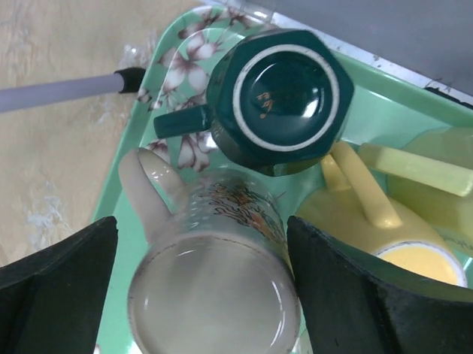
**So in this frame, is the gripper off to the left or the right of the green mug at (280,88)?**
left

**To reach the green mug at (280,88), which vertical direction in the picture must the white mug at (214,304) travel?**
up

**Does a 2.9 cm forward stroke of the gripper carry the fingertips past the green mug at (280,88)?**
no

